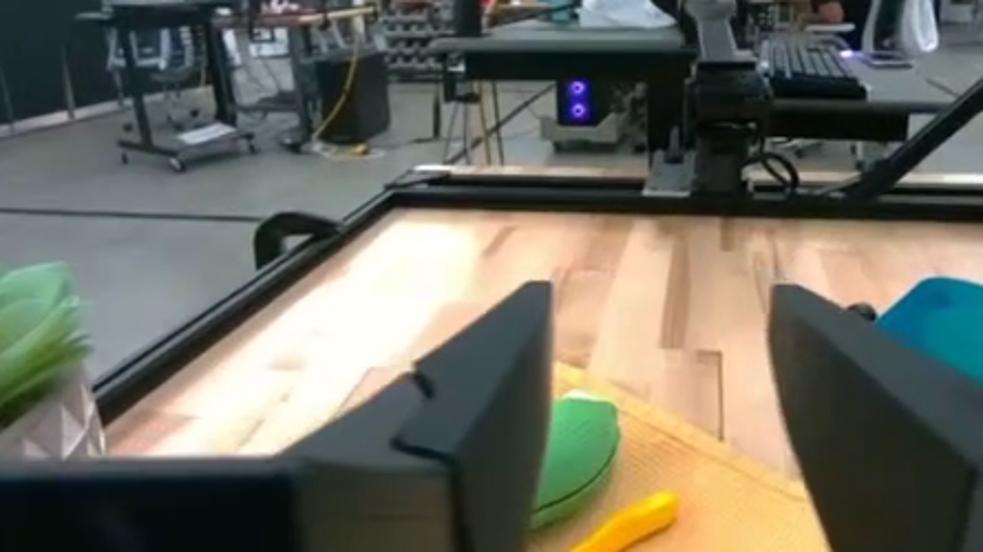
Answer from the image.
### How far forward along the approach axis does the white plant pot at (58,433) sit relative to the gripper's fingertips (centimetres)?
8.6 centimetres forward.

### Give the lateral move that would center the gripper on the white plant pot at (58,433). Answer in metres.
About 0.181 metres left.

